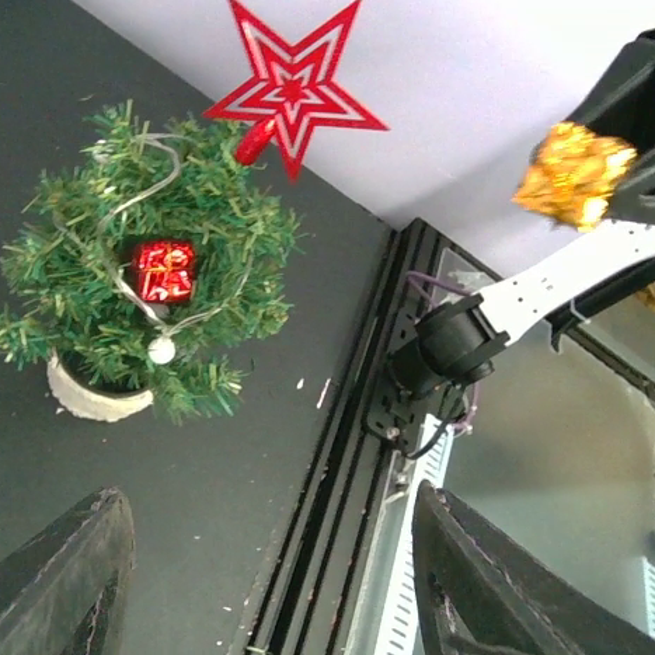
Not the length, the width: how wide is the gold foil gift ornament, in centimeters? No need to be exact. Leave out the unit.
3
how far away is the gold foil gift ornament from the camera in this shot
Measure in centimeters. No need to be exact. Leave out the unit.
20
